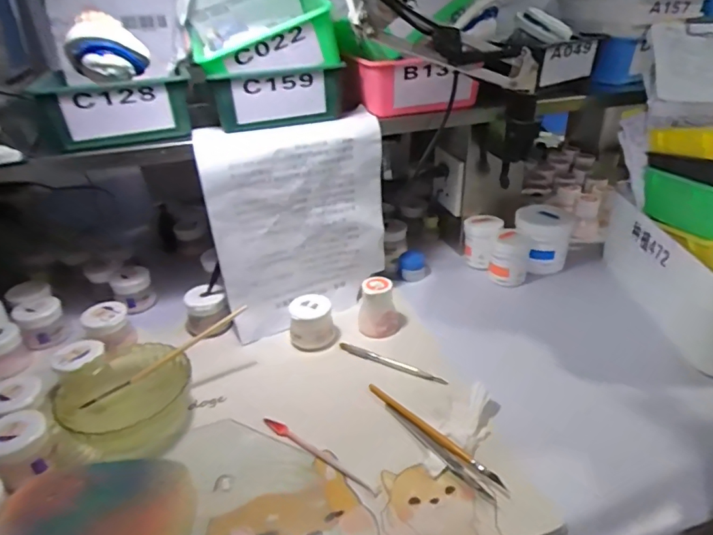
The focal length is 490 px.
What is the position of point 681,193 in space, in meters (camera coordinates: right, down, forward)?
(0.368, -0.084, 0.554)

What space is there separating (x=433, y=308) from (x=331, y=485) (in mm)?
290

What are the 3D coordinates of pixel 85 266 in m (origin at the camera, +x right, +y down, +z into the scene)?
(-0.434, -0.001, 0.783)

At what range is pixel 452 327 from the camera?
2.040 feet

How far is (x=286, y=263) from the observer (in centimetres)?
62.6

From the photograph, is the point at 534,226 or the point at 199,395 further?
the point at 534,226

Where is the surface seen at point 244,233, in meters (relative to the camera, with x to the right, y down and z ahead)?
(-0.134, -0.040, 0.586)

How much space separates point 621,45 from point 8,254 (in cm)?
95.0

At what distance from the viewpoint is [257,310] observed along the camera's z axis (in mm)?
626

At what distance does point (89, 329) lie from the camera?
594mm

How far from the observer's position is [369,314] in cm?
60.2

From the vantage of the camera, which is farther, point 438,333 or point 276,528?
point 438,333

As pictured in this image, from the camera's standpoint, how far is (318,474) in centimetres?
44.0

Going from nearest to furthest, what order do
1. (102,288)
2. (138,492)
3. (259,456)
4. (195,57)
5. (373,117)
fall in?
(138,492)
(259,456)
(195,57)
(373,117)
(102,288)

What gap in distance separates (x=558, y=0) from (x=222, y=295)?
647 millimetres

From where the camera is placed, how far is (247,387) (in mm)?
543

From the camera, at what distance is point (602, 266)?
708 millimetres

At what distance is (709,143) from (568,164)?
1.614ft

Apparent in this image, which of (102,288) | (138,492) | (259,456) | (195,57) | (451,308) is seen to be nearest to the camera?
(138,492)

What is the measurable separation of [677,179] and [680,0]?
0.289 m

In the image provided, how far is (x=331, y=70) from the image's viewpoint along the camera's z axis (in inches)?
21.61

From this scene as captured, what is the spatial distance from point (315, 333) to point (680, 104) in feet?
1.702

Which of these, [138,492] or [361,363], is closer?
[138,492]
